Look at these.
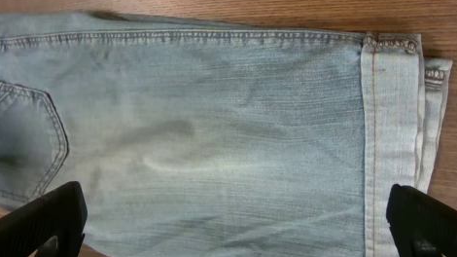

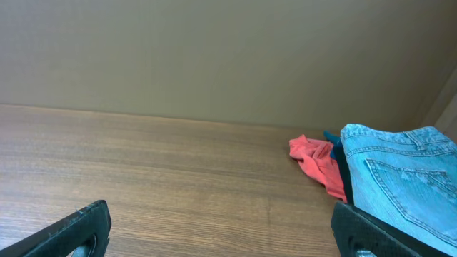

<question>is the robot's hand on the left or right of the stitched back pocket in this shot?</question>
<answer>Left.</answer>
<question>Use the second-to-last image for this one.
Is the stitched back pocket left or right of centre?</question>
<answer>Left.</answer>
